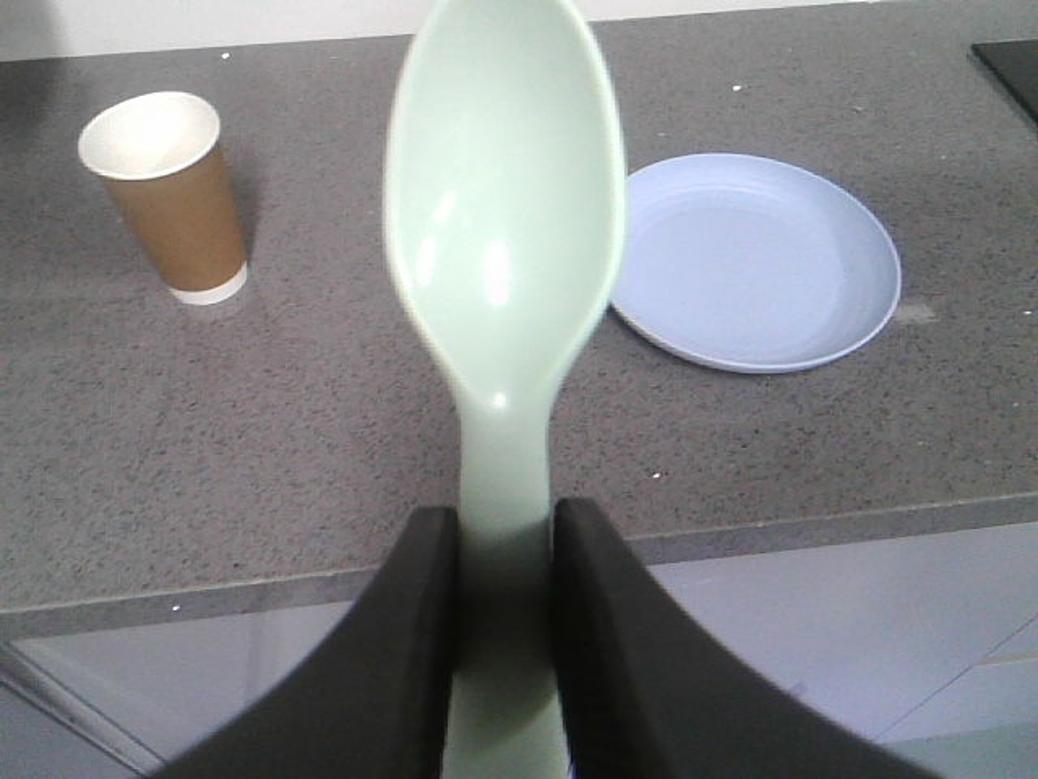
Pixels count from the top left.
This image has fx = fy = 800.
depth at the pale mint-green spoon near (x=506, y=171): 13.8 centimetres
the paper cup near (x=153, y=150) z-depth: 57.8 centimetres
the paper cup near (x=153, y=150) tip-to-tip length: 14.5 centimetres
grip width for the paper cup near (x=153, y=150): 7.4 centimetres
